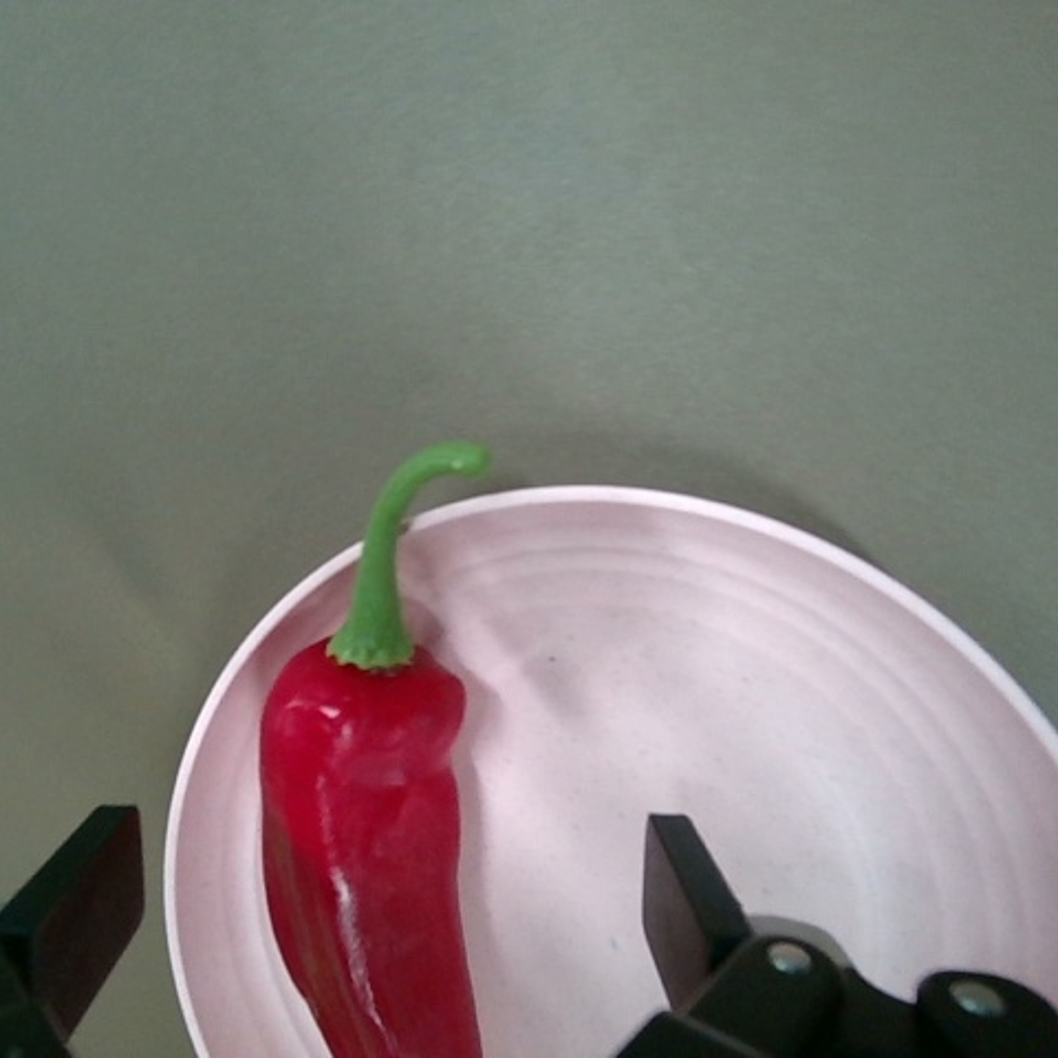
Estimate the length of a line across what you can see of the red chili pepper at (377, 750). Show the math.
Real size ≈ 3.9 cm
Edges: (261, 750), (452, 751)
Size in pixels = √((452 - 261)² + (751 - 750)²) = 191 px
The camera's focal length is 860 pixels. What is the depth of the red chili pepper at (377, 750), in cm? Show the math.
Distance from the camera = focal length × real size / size in pixels = 860 × 3.9 / 191 = 17.6 cm
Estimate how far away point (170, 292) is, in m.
0.219
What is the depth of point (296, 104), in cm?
20.4
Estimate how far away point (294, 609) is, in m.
0.186
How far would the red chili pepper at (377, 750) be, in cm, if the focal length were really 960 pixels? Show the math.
Distance from the camera = focal length × real size / size in pixels = 960 × 3.9 / 191 = 19.6 cm
